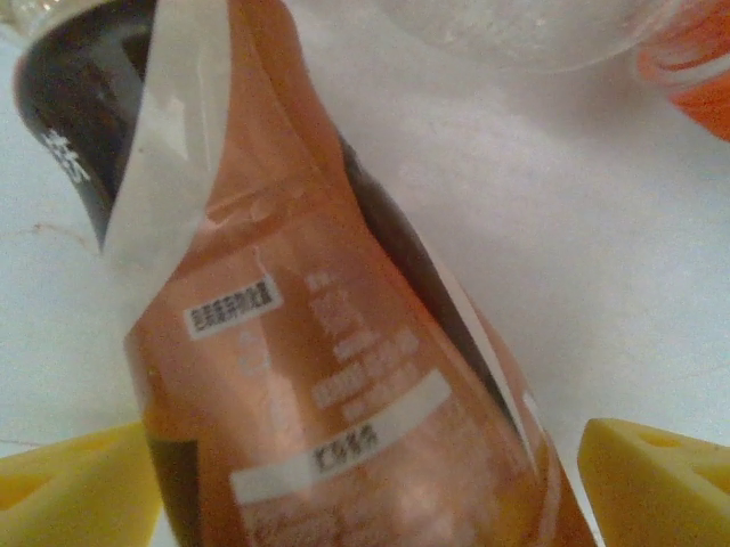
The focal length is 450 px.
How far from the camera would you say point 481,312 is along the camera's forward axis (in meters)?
0.096

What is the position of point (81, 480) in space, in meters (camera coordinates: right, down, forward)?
(-0.043, 0.031, 0.067)

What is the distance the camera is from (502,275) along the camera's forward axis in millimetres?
95

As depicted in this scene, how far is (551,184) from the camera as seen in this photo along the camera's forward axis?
0.297ft

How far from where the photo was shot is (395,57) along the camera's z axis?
0.081 metres

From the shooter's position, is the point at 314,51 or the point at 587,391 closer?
the point at 314,51

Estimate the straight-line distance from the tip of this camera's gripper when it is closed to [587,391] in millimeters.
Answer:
53

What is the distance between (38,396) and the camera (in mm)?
93

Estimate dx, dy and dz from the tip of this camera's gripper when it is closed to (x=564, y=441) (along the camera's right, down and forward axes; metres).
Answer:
(0.047, 0.007, 0.016)

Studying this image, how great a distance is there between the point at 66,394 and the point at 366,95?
0.286 ft

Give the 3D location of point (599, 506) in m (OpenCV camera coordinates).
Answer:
(0.044, 0.044, 0.084)

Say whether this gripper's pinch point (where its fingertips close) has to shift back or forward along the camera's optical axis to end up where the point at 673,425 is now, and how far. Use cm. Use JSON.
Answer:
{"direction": "forward", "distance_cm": 1.8}

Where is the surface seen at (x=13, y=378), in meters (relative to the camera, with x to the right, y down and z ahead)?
(-0.073, 0.022, 0.092)

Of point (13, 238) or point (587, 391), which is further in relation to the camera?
point (587, 391)

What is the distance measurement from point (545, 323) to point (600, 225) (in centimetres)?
2.4

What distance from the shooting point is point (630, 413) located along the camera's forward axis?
10.9 cm

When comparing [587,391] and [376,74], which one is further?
[587,391]

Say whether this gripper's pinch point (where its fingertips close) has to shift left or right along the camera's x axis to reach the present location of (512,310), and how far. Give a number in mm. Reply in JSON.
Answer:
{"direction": "right", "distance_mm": 31}

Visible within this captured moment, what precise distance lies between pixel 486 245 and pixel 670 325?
50 millimetres

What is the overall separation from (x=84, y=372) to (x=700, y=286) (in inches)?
5.36

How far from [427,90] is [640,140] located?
4.5cm

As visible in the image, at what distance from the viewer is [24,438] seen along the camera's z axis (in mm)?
96

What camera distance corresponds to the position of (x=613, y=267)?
0.319 ft

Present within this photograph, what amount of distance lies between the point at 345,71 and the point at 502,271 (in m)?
0.051

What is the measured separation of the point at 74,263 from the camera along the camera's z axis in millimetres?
86
